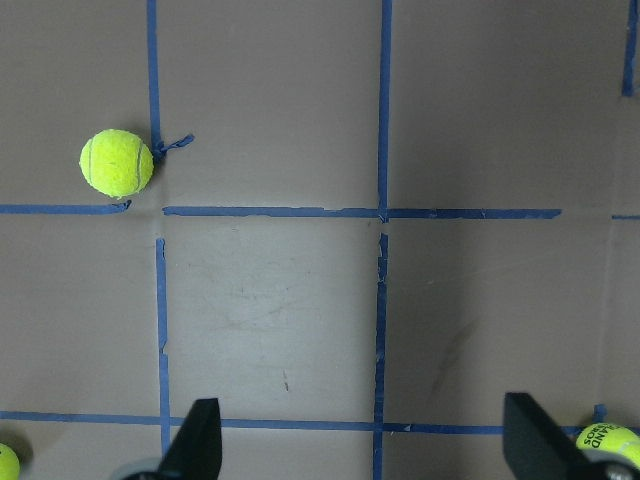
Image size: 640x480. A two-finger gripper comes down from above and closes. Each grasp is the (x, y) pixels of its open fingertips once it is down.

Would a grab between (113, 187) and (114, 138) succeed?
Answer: No

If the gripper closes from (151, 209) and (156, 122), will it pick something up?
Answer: No

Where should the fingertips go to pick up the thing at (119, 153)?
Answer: [[119, 207], [122, 120]]

